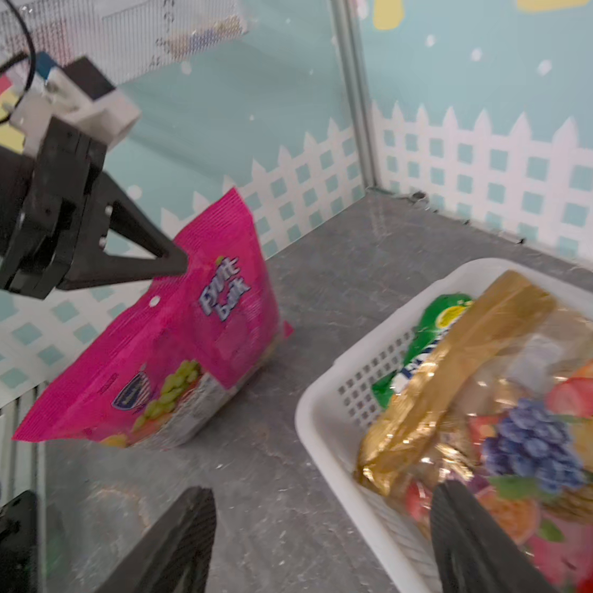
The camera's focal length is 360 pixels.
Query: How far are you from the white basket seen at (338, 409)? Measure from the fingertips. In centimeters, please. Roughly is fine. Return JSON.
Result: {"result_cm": 24}
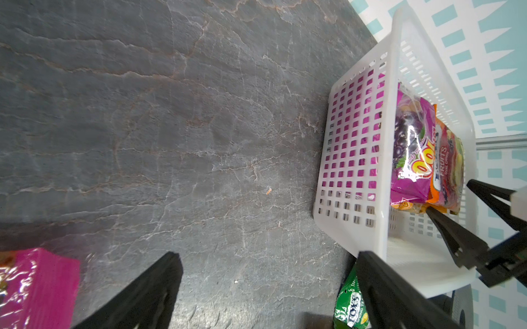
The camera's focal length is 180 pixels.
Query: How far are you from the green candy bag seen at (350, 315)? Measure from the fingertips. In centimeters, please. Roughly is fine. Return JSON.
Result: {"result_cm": 27}
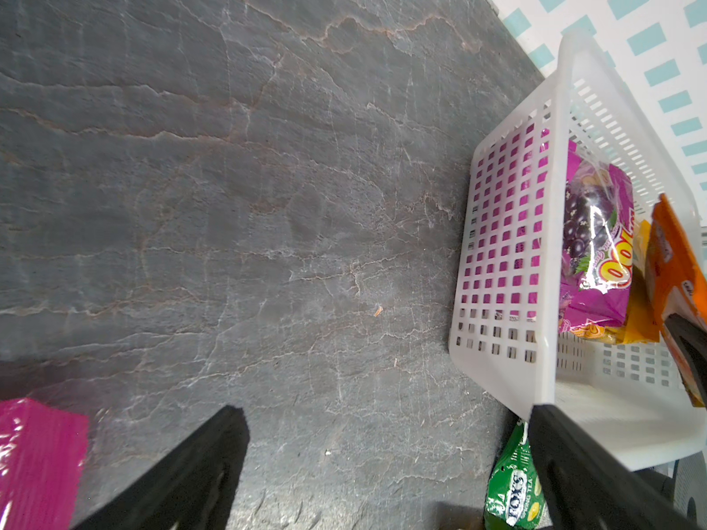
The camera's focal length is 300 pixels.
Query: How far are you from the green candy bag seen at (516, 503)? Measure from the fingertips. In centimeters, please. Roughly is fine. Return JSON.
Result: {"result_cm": 27}
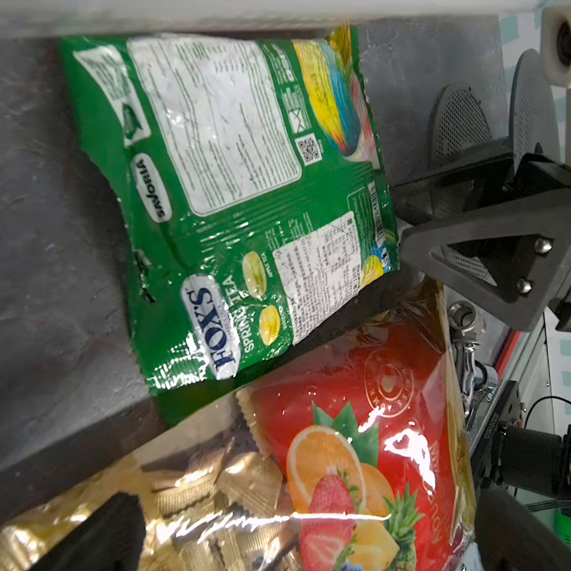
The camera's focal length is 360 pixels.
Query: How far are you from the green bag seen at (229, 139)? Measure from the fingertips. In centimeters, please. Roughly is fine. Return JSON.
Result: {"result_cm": 13}
